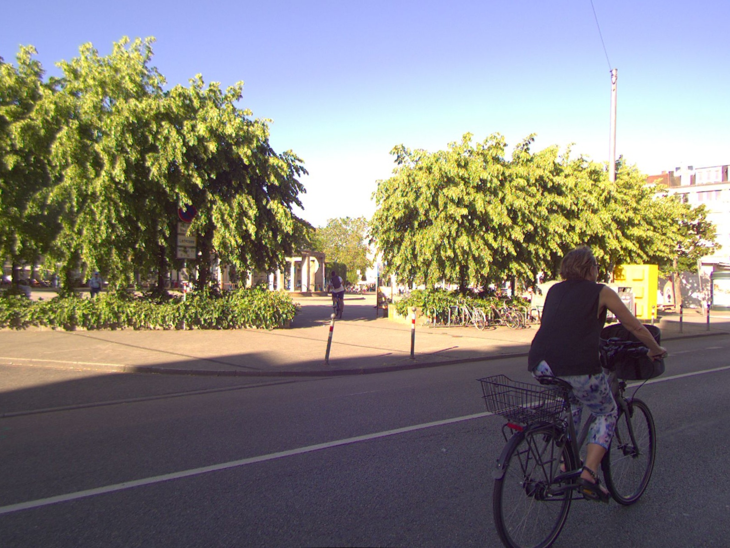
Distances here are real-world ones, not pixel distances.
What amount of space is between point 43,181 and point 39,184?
0.44 meters

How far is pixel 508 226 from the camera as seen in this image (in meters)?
16.2

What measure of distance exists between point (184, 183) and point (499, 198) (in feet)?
35.5

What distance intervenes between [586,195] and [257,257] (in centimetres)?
1316

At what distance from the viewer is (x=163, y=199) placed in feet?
43.3

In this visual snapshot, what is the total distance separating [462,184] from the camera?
54.4 feet

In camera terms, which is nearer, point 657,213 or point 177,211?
point 177,211

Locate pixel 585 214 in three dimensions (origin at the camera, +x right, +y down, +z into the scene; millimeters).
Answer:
(8844, -2294, 18339)

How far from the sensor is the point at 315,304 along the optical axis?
23.9 m

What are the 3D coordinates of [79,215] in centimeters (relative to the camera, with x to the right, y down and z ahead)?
(-746, -146, 1152)

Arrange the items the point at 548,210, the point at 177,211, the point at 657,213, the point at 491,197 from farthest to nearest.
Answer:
the point at 657,213
the point at 548,210
the point at 491,197
the point at 177,211

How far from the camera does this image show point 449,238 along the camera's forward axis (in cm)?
1583

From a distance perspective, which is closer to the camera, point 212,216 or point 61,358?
point 61,358

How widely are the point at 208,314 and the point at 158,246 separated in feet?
9.12

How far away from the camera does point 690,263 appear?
3132cm

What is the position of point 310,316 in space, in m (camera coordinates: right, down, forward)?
(-2.10, 1.55, 17.03)

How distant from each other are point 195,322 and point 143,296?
6.07ft

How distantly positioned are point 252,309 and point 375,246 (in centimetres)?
593

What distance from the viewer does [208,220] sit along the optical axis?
13574 mm

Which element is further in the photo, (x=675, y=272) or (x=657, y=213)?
(x=675, y=272)

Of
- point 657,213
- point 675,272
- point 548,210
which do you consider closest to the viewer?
point 548,210

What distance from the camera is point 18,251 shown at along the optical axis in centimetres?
1257

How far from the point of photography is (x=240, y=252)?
1412 centimetres
